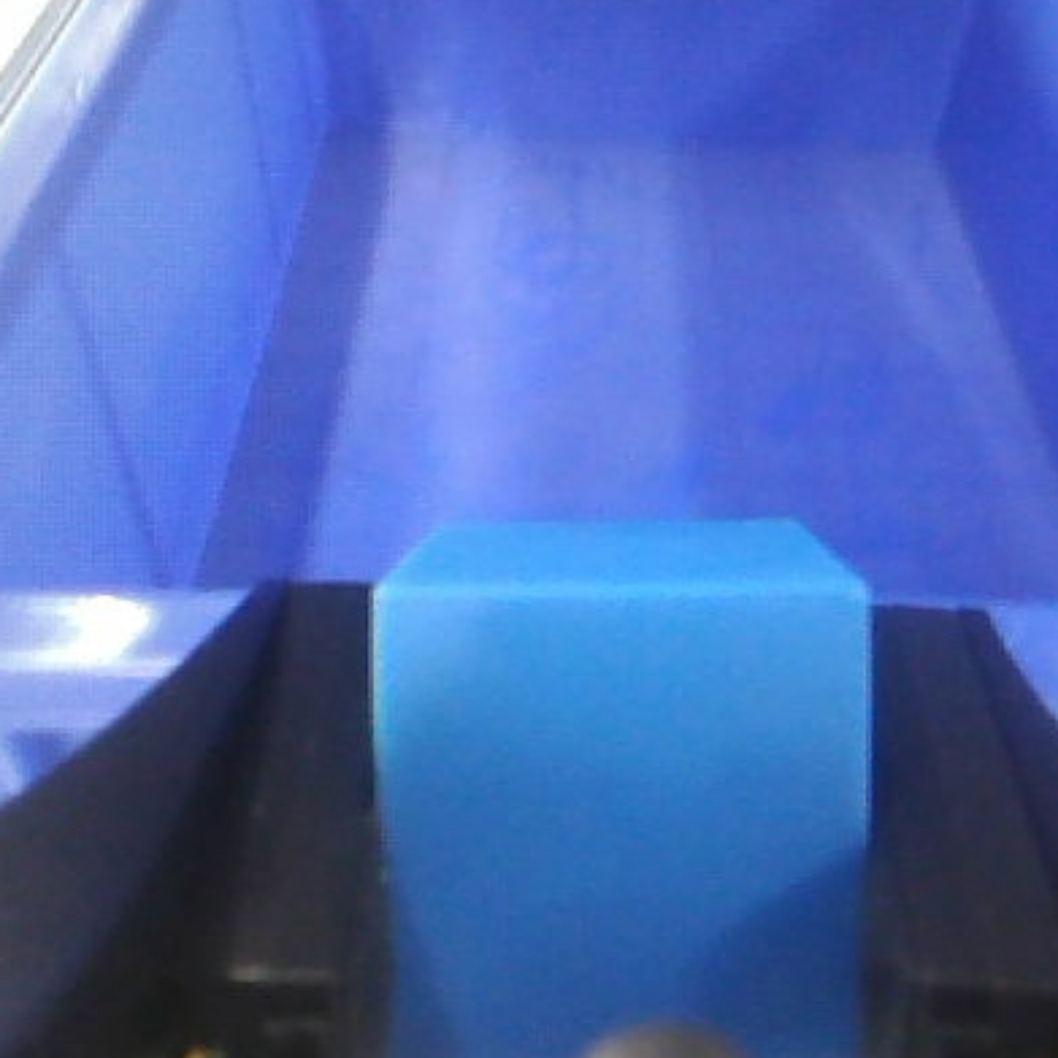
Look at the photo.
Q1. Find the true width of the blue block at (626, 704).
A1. 3.4cm

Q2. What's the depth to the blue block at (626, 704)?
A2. 9.2cm

